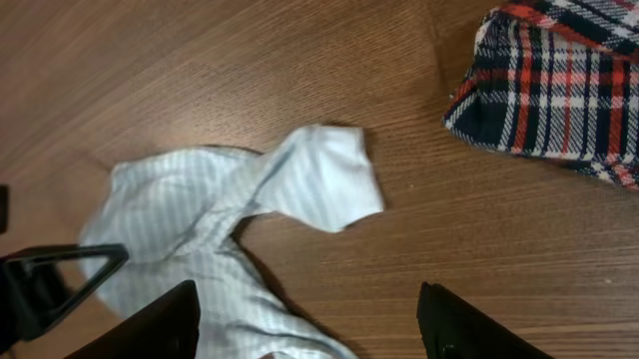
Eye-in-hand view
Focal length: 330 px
Compute the depth of the cloth at (185, 192) in camera coordinates. (Unit: metres) Number only.
Answer:
0.287
